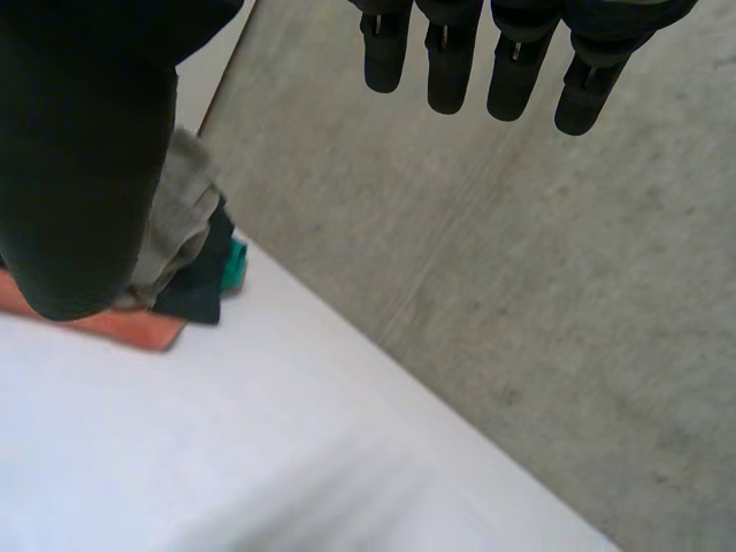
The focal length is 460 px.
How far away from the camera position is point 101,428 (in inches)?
13.30

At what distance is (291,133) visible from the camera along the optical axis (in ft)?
2.751

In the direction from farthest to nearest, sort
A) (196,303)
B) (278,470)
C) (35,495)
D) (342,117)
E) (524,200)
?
1. (342,117)
2. (524,200)
3. (196,303)
4. (278,470)
5. (35,495)

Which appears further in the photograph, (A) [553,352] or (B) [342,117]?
(B) [342,117]

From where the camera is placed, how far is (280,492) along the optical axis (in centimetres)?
37.1

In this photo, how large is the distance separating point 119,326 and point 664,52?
2.327 feet

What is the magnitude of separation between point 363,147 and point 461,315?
32.3 centimetres

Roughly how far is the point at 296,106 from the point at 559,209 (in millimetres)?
499

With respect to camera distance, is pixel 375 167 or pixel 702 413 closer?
pixel 702 413

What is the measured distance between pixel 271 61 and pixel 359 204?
1.132 ft

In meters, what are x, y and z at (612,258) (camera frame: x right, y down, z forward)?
(0.325, -0.018, 0.590)

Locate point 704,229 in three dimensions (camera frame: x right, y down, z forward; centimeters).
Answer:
(41.2, -5.2, 54.3)

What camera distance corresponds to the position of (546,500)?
0.593 m

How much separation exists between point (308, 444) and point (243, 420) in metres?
0.069

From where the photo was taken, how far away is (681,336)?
1.818 feet

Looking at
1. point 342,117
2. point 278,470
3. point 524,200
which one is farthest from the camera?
point 342,117

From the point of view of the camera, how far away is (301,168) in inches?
32.61

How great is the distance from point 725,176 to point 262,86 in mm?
752

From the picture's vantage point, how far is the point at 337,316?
77.4 centimetres

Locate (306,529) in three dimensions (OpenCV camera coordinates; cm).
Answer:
(-4.5, 20.1, 35.2)

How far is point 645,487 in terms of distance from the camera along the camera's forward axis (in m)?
0.572

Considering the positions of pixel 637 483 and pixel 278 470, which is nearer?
pixel 278 470

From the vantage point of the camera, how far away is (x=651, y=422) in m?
0.569
